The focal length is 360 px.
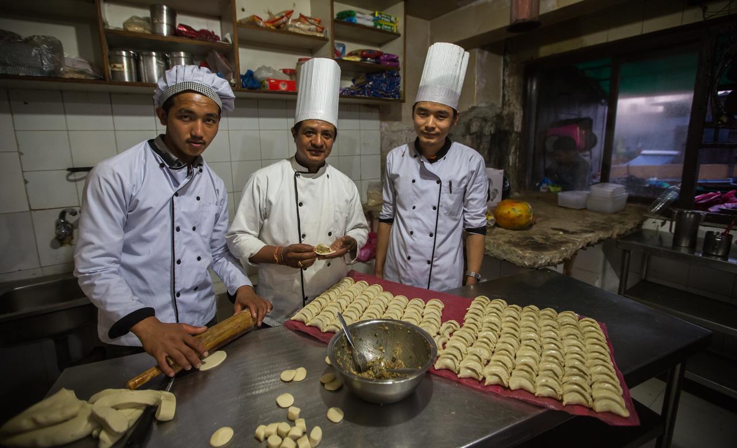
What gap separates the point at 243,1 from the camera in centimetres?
308

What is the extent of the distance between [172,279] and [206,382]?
1.94ft

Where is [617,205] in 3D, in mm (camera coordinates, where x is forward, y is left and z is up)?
(3436, -2387, 179)

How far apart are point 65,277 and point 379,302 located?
2.46 m

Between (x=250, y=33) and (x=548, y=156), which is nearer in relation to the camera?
(x=250, y=33)

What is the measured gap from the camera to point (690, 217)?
2.75 meters

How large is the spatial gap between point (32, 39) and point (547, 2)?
3.69 meters

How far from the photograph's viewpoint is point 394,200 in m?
2.45

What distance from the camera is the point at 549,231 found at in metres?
2.94

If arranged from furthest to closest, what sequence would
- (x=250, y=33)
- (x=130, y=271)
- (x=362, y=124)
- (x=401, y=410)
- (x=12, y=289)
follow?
(x=362, y=124) → (x=250, y=33) → (x=12, y=289) → (x=130, y=271) → (x=401, y=410)

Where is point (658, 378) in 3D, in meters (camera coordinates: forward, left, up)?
(3.05, -2.47, -1.32)

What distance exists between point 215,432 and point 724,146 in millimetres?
3991

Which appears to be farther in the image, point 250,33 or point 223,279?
point 250,33

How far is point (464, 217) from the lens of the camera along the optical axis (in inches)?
92.9

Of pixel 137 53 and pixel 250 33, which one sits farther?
pixel 250 33

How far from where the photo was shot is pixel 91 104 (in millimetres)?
2645

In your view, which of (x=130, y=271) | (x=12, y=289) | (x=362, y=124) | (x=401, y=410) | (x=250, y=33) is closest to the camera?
(x=401, y=410)

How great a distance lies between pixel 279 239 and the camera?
1.94 meters

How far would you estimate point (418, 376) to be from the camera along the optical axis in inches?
40.0

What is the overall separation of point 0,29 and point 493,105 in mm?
4236

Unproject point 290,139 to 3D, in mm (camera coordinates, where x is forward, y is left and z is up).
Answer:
(3521, 766, 834)

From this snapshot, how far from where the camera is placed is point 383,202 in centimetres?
248

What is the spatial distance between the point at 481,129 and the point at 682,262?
226cm
